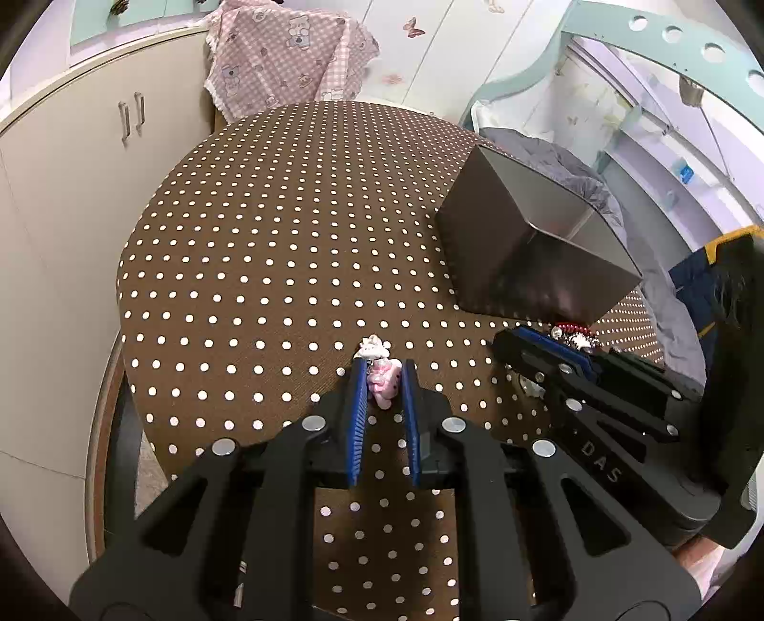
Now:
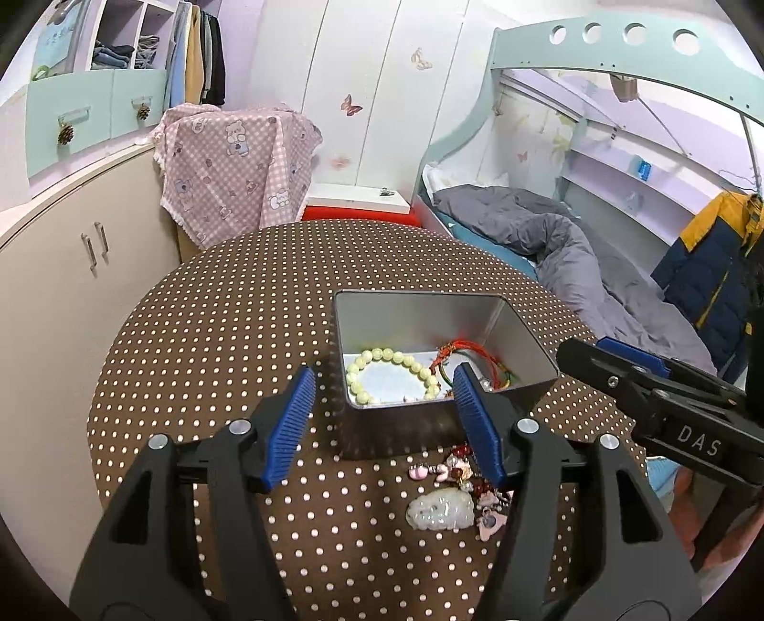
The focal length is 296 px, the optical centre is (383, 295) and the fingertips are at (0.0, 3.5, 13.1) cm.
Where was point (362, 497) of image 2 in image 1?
[482, 352]
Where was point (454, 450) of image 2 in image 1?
[555, 324]
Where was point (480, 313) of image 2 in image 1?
[574, 214]
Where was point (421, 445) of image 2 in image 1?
[526, 314]
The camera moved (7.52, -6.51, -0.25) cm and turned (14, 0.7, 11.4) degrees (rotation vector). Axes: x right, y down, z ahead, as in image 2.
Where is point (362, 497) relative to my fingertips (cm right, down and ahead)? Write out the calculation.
Match in image 1: (482, 352)
Lens distortion: too large to triangulate
Estimated depth ≈ 14.8 cm
Right of the camera ≈ -1.3 cm
Down from the camera ≈ 12.2 cm
Offset = (right, down, depth) - fingertips = (-1.3, 12.2, 14.8) - (0.0, 3.5, 13.1) = (-1.3, 8.7, 1.7) cm
Between the fingers? no
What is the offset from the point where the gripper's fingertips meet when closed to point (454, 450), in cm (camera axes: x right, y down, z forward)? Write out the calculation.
Match in image 1: (555, 324)
Lens distortion: too large to triangulate
Estimated depth ≈ 17.5 cm
Right of the camera ≈ 4.8 cm
Down from the camera ≈ 10.4 cm
Offset = (right, down, depth) - fingertips = (4.8, 10.4, 17.5) - (0.0, 3.5, 13.1) = (4.8, 6.9, 4.4) cm
Between the fingers? no
